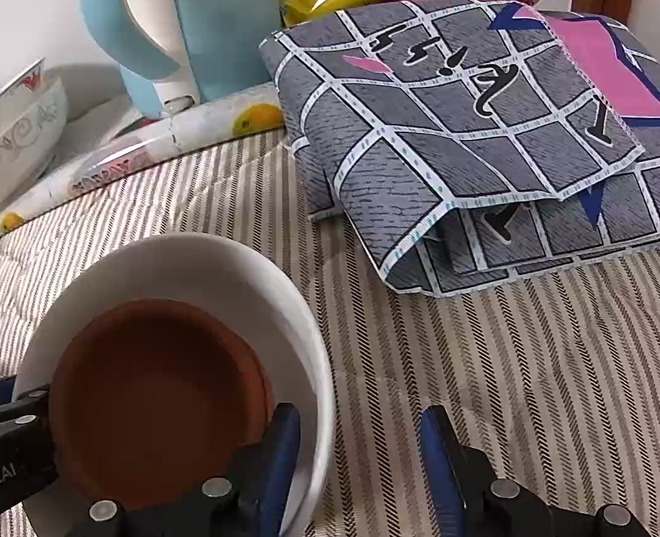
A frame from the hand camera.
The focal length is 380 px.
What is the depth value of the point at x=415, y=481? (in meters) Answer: 0.124 meters
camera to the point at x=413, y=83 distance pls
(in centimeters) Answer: 18.0 centimeters
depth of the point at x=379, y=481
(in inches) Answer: 4.9 inches
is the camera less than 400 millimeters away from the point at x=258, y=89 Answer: yes
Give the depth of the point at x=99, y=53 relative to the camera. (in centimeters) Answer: 33.6 centimeters
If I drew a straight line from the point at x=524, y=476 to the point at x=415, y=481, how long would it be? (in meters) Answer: 0.043 meters
